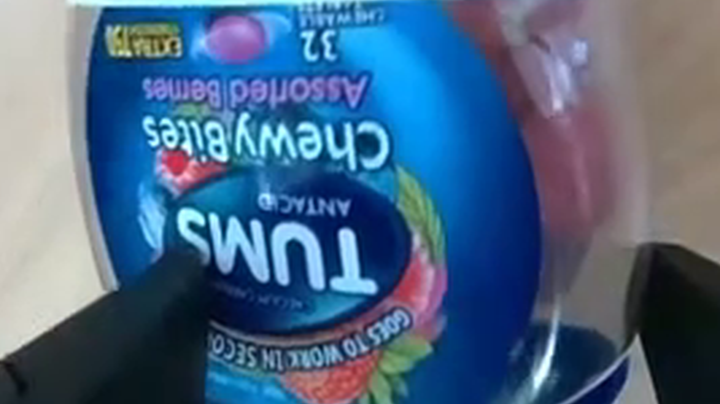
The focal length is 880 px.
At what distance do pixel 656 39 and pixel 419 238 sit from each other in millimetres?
50

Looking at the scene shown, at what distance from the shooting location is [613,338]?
10.1 centimetres

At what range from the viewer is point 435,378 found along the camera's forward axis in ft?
0.314

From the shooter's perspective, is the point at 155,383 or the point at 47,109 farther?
the point at 47,109

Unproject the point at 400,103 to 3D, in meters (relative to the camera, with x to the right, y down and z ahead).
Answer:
(0.004, -0.010, 0.089)

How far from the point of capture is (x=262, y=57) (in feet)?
0.303

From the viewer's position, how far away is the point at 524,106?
0.089 m

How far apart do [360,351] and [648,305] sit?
0.116ft

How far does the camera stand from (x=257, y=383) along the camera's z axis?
0.102m

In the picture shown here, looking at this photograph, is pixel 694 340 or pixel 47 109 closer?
pixel 694 340

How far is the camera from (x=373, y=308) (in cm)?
9.5

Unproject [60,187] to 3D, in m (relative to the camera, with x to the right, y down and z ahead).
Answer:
(-0.051, -0.003, 0.148)

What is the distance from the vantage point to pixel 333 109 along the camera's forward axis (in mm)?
91

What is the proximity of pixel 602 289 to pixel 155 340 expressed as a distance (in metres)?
0.048

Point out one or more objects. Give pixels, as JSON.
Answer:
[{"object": "clear medicine bottle", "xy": [362, 184]}]

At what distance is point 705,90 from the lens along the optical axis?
119 millimetres

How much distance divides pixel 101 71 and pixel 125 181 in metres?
0.013
